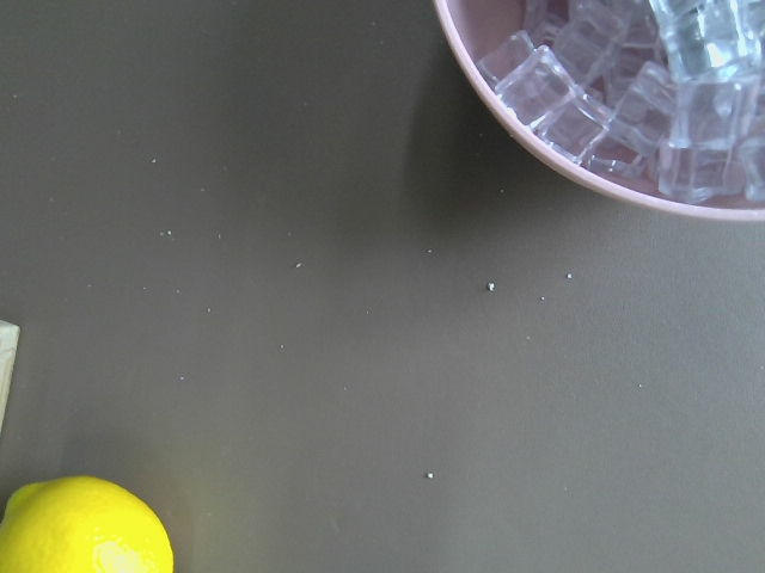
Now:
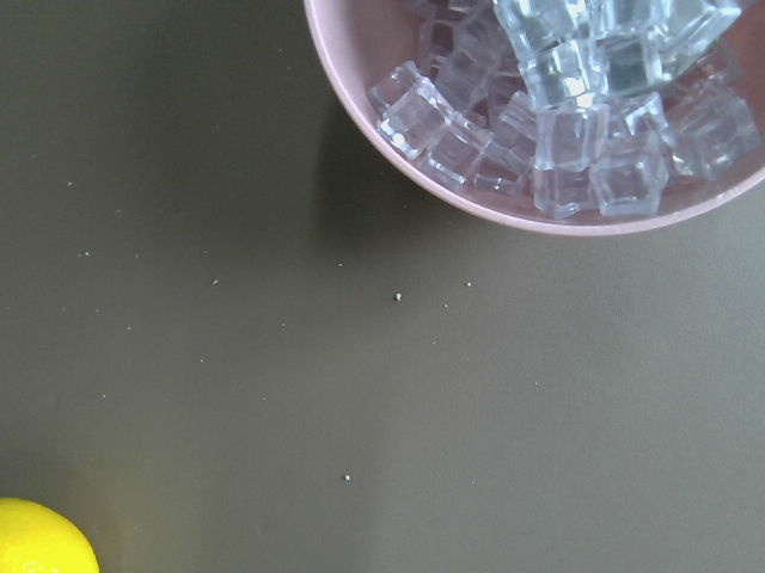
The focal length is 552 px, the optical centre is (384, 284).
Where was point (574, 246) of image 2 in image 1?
[688, 238]
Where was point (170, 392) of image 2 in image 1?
[249, 377]
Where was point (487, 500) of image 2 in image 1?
[580, 509]
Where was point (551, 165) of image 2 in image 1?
[687, 143]
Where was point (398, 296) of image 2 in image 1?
[491, 286]
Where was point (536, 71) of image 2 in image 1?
[674, 38]
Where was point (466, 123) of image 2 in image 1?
[586, 97]
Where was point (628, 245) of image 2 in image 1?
[750, 238]
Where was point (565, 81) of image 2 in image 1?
[708, 50]
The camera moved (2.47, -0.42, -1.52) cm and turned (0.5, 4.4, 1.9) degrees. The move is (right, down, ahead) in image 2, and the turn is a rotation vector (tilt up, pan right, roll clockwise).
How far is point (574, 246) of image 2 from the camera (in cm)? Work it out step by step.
In image 1: (688, 238)
Lens distortion: small
Without the rotation = (688, 238) rotated by (-0.5, -4.4, -1.9) degrees = (633, 236)
Parallax in x = 633 - 574 = 59 px
Pixels from centre = 633 - 384 = 249 px
Depth = (focal length × move right - pixels from centre × move ahead) / parallax = (552 × 2.47 - 249 × (-1.52)) / 59 = (1363.44 - (-378.48)) / 59 = 1741.92 / 59 = 29.5 cm
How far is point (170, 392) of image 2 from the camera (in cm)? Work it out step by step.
In image 1: (249, 377)
Lens distortion: small
Without the rotation = (249, 377) rotated by (-0.5, -4.4, -1.9) degrees = (206, 389)
Parallax in x = 206 - 170 = 36 px
Pixels from centre = 206 - 384 = -178 px
Depth = (focal length × move right - pixels from centre × move ahead) / parallax = (552 × 2.47 - (-178) × (-1.52)) / 36 = (1363.44 - 270.56) / 36 = 1092.88 / 36 = 30.4 cm
